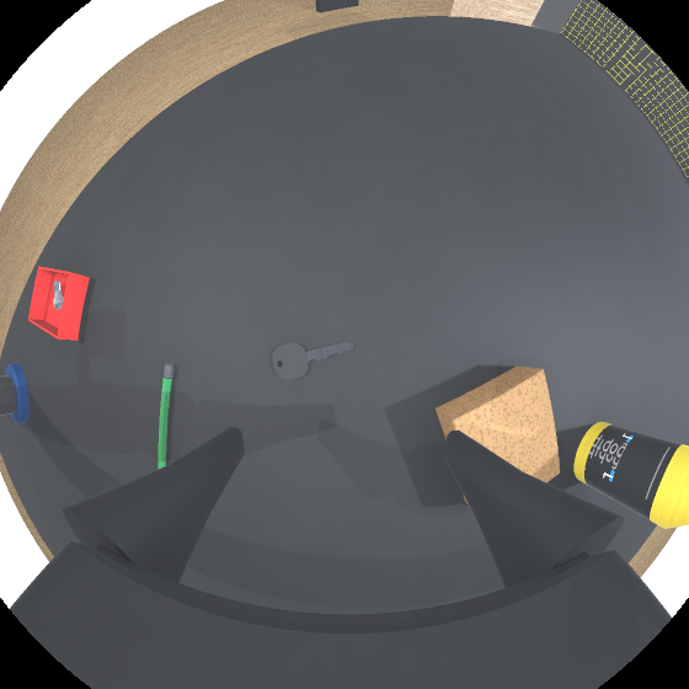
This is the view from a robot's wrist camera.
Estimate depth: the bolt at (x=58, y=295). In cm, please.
15.9
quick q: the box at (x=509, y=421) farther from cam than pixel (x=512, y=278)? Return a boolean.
False
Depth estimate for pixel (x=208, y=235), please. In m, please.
0.169
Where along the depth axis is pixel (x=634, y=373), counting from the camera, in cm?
15.9
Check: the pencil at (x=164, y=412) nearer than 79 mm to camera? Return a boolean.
False
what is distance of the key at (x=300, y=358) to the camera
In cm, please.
16.3
